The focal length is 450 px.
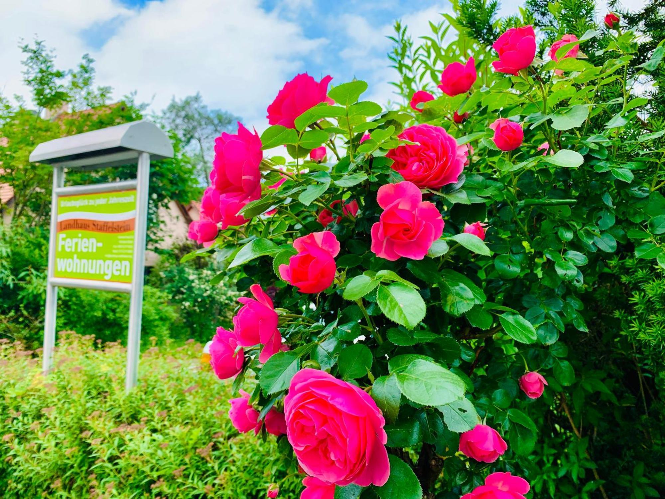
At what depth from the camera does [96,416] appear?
2.18 m

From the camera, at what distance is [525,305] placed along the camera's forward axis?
81 cm

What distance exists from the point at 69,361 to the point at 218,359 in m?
2.84

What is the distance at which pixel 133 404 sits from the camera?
2.36 metres

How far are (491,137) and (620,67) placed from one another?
0.39 metres

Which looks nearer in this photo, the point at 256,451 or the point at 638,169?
the point at 638,169

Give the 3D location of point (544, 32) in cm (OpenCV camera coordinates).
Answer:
(57, -58, 120)

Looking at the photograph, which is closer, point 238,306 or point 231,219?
point 231,219

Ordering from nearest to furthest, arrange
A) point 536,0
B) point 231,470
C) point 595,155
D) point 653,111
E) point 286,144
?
point 286,144 → point 595,155 → point 653,111 → point 536,0 → point 231,470

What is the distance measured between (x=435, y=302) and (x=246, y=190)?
13.1 inches

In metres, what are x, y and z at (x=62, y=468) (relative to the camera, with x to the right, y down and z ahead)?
(-1.23, 1.00, 2.04)

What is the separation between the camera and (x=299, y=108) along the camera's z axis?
0.70 metres

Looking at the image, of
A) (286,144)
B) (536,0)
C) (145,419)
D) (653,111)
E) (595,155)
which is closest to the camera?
(286,144)

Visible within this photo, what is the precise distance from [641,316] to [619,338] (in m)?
0.29

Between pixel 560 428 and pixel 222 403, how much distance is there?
1592 mm

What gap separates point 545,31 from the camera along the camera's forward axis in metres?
1.20

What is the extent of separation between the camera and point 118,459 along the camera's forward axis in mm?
1900

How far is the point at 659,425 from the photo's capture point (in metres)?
1.19

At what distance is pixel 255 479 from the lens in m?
1.66

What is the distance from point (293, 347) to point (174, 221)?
13104 mm

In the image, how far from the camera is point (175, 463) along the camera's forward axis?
1.78m

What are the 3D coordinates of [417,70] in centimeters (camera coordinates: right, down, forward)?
(31, -65, 163)

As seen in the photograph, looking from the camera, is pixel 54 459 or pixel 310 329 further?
pixel 54 459
